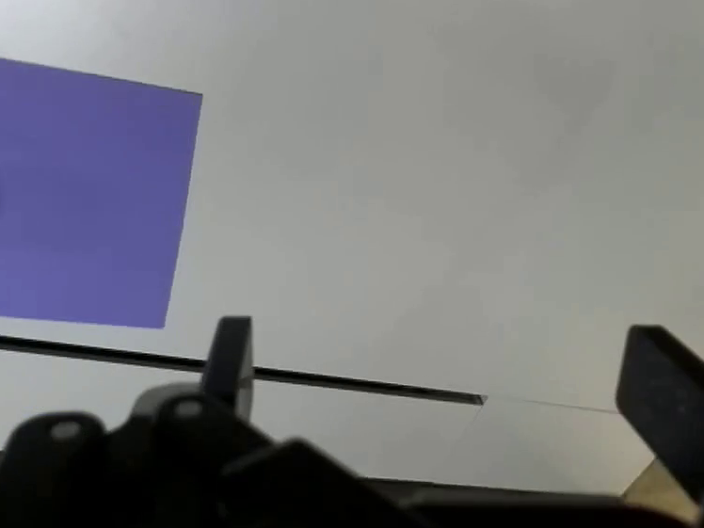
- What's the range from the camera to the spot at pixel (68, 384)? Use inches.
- Approximately 28.5 in
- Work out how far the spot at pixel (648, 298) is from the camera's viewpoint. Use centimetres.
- Approximately 85.8 cm
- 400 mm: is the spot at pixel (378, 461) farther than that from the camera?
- Yes
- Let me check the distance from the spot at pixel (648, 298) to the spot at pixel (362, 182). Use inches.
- Approximately 16.4 in
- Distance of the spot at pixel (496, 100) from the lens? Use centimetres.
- Approximately 64.7 cm
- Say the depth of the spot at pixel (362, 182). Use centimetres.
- Approximately 66.4 cm
